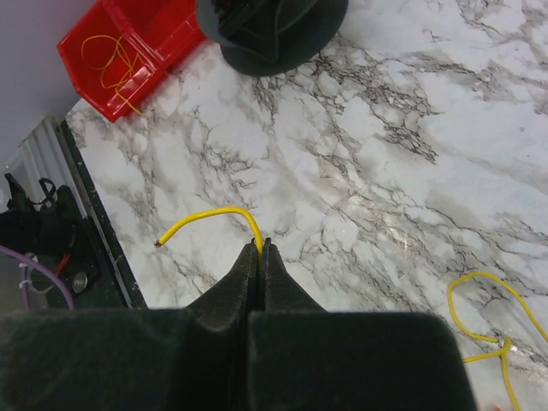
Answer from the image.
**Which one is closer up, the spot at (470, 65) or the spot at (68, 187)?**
The spot at (470, 65)

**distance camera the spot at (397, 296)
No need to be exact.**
~0.32 m

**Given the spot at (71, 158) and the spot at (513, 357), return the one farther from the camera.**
The spot at (71, 158)

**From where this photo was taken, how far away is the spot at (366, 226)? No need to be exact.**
~0.35 m

